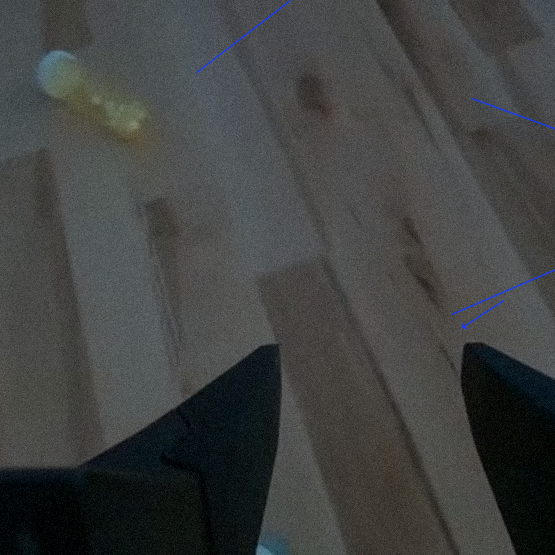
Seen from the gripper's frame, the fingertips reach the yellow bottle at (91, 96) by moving 15.7 cm left, 5.3 cm up and 22.3 cm forward.
